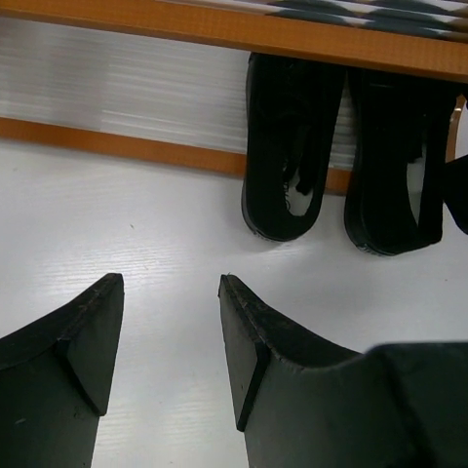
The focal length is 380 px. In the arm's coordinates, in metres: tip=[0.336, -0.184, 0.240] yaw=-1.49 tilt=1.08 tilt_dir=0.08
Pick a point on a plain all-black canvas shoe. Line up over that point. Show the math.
Plain all-black canvas shoe: at (293, 93)
Going straight down, the gripper lands at: (183, 298)
Offset right in the picture ~ 0.091 m
Offset up in the picture ~ 0.155 m
Picture right, in the arm's axes = (cos(yaw), sin(yaw)) = (cos(-1.49), sin(-1.49)) = (0.081, -0.997)
Picture up, in the arm's axes = (-sin(yaw), cos(yaw)) = (0.997, 0.081)
Move = offset right * picture right + offset up * picture up = 0.091 * (0.081, -0.997) + 0.155 * (0.997, 0.081) = (0.162, -0.078) m
Goal = tip + move = (0.336, -0.184) + (0.162, -0.078) = (0.498, -0.262) m
Length of the move = sqrt(0.162**2 + (-0.078)**2) = 0.180 m
Lined up before moving (within 0.02 m)? 0.180 >= 0.02, so no
